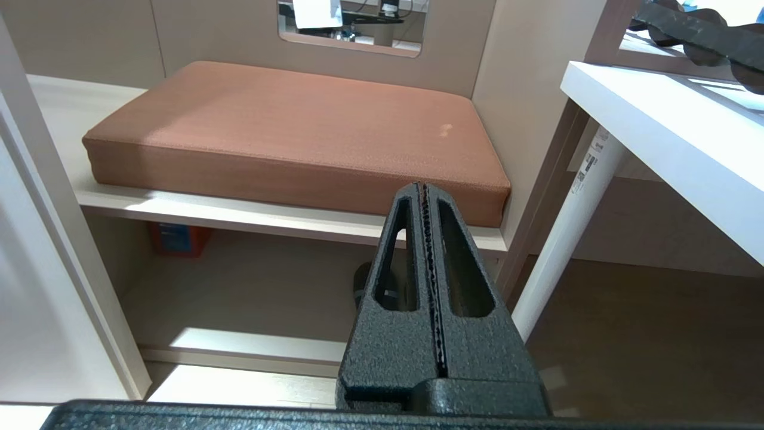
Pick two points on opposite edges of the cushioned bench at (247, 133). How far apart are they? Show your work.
Physical size ≈ 65.2 cm
Edges: (107, 117), (499, 162)
Size in the image = √((499 − 107)² + (162 − 117)²) = 395 px
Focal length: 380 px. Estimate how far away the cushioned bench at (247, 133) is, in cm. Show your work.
Distance = focal length × physical size ÷ size in the image = 380 × 65.2 ÷ 395 = 62.7 cm
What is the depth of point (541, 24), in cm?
57.6
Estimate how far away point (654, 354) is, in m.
1.010
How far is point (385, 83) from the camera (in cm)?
93.8
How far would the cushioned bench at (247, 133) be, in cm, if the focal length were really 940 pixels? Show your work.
Distance = focal length × physical size ÷ size in the image = 940 × 65.2 ÷ 395 = 155.2 cm
